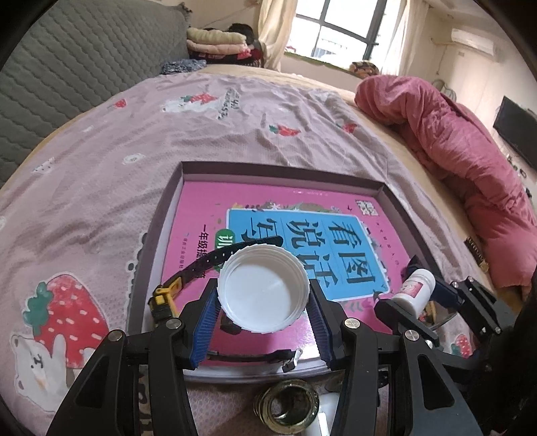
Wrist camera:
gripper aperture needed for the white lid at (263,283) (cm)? 5.1 cm
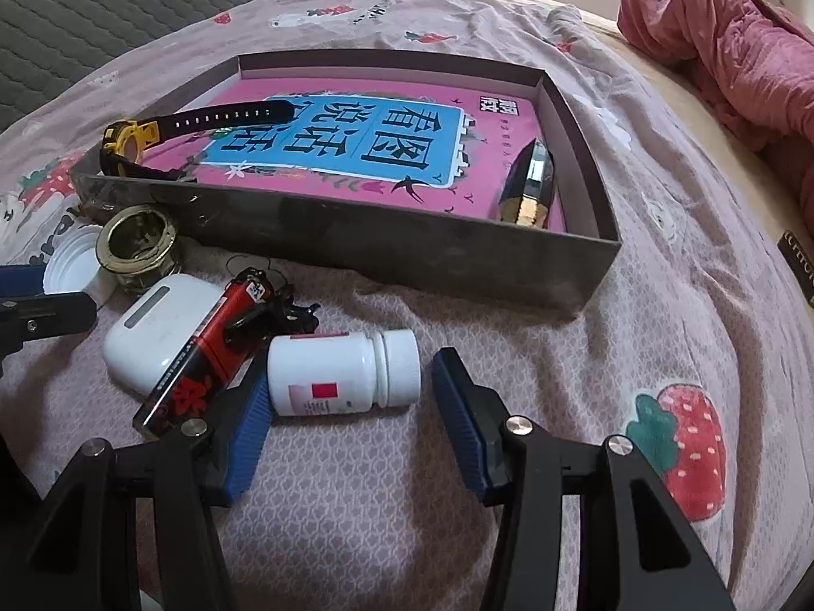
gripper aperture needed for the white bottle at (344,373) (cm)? 2.6 cm
